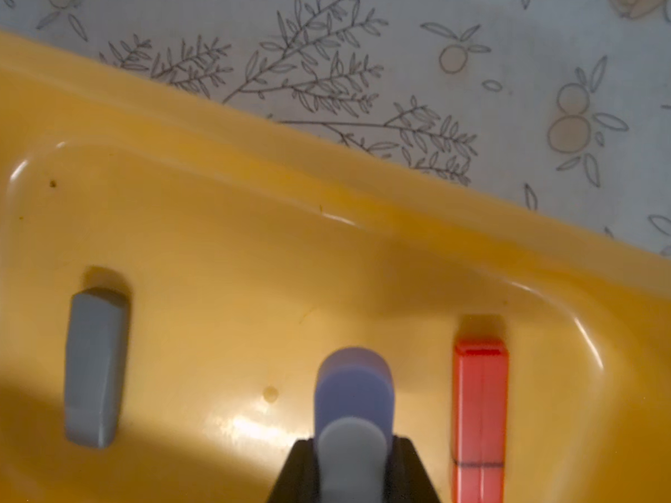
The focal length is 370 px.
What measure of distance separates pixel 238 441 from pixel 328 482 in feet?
0.23

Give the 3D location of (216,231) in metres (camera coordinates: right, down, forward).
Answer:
(-0.041, -0.007, 0.131)

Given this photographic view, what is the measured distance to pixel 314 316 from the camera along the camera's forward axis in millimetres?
131

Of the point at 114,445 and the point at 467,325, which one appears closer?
the point at 467,325

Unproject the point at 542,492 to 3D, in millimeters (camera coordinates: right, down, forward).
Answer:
(74, 80, 131)

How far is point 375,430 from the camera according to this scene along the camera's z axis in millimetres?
81

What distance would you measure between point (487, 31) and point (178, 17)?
10.0cm

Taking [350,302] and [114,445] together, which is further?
[114,445]

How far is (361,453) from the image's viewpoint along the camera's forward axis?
8.2 cm

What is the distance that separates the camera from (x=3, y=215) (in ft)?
0.46

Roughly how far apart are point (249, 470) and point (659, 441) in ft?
0.43

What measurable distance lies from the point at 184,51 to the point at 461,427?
0.15 m

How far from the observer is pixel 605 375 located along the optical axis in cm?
12.1

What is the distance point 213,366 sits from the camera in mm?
139

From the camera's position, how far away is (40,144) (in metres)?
0.13

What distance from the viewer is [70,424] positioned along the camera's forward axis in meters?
0.14
